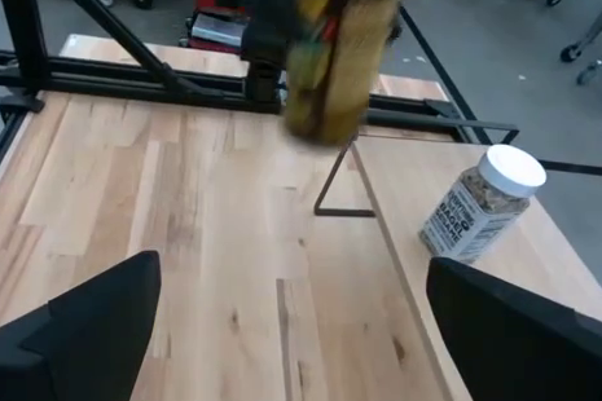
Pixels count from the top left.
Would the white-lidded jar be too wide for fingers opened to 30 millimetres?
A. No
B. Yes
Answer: B
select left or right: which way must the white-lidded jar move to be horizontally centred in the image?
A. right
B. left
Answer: B
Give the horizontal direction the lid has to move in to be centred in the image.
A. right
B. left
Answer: B
